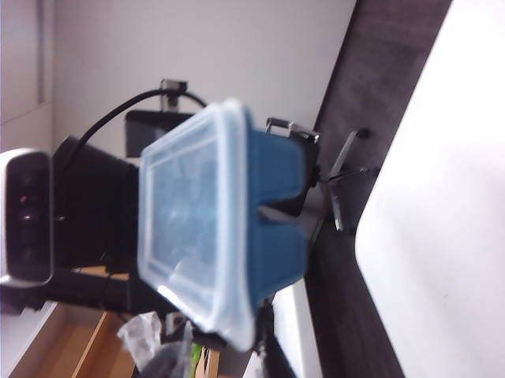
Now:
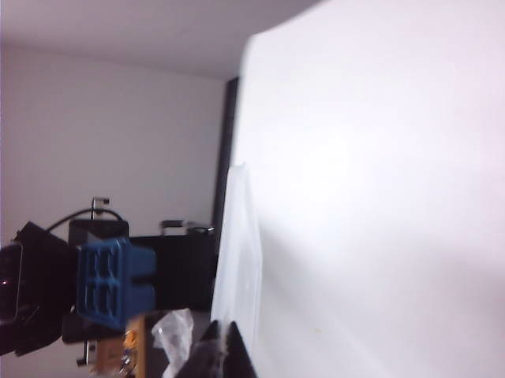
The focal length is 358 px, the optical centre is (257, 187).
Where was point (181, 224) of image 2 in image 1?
[287, 125]
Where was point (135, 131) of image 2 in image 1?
[256, 14]
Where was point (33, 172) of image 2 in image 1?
[155, 43]
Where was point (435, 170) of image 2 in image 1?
out of view
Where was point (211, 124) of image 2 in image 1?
[339, 18]
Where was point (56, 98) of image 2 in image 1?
out of view
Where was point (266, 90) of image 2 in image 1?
out of view
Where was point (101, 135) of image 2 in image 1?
[222, 13]
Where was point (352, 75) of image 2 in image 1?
out of view
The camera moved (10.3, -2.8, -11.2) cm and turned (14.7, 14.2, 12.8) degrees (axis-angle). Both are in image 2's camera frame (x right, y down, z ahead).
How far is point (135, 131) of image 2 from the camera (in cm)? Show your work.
Same point in image 1: (256, 14)
Lens distortion: small
Without the rotation = (256, 14) rotated by (-14.7, -14.2, -12.8) degrees = (142, 126)
Disparity in x = 142 - 135 = 7 px, too small to triangulate
Estimated depth: about 335.6 cm
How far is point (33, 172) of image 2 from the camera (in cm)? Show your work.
Same point in image 1: (155, 43)
Lens distortion: small
Without the rotation = (155, 43) rotated by (-14.7, -14.2, -12.8) degrees = (38, 168)
Disparity in x = 38 - 33 = 5 px, too small to triangulate
Estimated depth: about 310.8 cm
